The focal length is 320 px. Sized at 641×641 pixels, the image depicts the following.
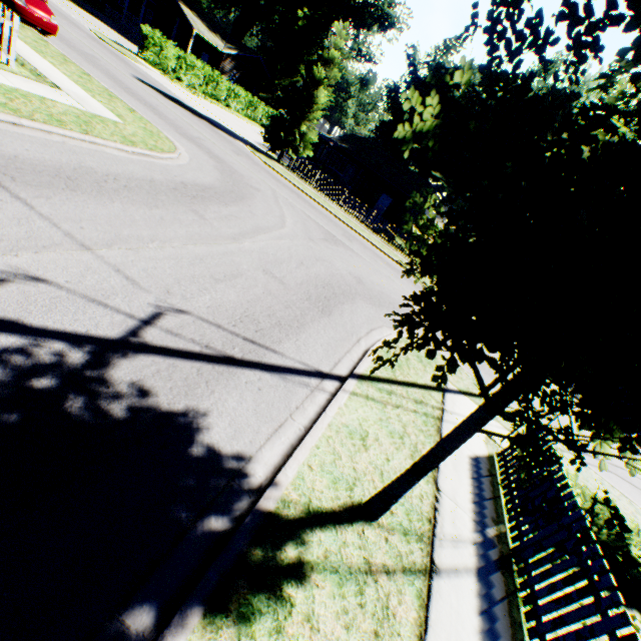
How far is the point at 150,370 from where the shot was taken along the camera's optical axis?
3963 millimetres

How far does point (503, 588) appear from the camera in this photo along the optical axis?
4238 mm

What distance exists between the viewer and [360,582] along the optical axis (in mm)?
3258

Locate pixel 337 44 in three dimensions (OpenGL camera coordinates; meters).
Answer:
(1.06, 17.72, -20.58)

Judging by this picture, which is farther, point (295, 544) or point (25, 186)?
point (25, 186)

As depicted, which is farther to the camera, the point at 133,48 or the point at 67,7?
the point at 133,48

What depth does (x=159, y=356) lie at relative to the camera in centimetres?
420

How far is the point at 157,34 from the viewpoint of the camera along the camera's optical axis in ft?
83.6

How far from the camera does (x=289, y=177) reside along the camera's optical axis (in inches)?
831

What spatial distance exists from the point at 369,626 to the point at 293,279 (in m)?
6.96

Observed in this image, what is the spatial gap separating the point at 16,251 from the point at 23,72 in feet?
31.2

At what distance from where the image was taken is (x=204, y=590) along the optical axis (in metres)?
2.54

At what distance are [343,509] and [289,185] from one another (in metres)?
18.9

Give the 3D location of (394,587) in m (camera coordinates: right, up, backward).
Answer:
(0.78, -2.84, -3.41)

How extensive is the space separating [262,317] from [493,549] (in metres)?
5.25

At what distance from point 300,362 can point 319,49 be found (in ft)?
78.6

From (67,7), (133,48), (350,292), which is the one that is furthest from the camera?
(133,48)

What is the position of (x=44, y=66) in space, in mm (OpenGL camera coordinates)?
(-9161, 8429, -10641)

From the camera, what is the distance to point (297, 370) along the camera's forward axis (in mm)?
5637

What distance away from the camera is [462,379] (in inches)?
376

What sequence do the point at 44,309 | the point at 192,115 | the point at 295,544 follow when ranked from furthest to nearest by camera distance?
the point at 192,115 > the point at 44,309 > the point at 295,544

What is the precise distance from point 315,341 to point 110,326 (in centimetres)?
372

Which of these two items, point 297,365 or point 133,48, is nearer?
point 297,365
